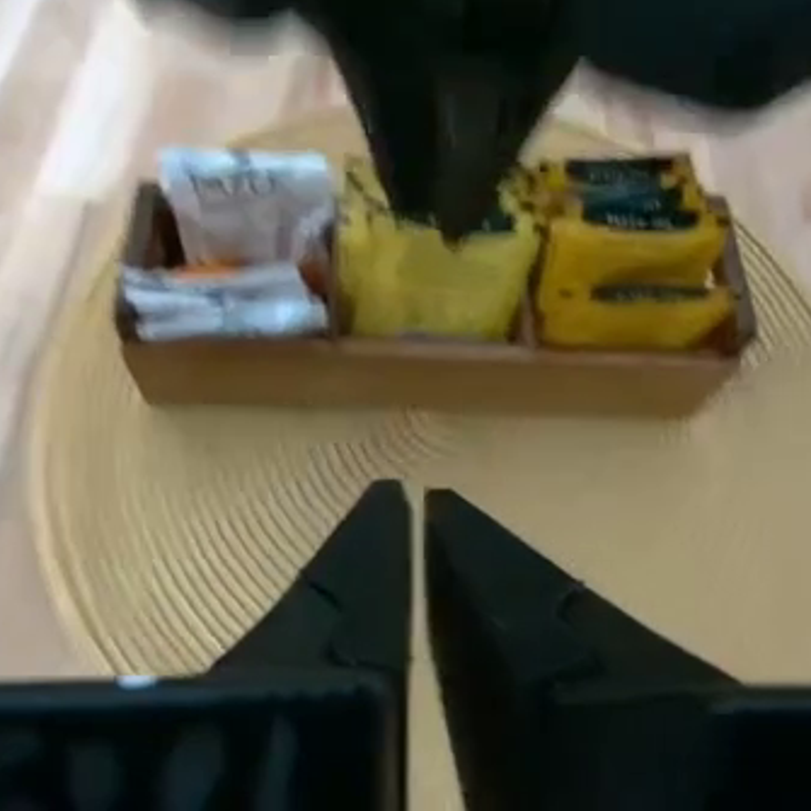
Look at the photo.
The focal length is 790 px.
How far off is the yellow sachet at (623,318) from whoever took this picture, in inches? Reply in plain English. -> The distance from the camera to the yellow sachet at (623,318) is 11.5 inches.
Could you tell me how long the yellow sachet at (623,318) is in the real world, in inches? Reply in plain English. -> In real life, the yellow sachet at (623,318) is about 2.6 inches long.
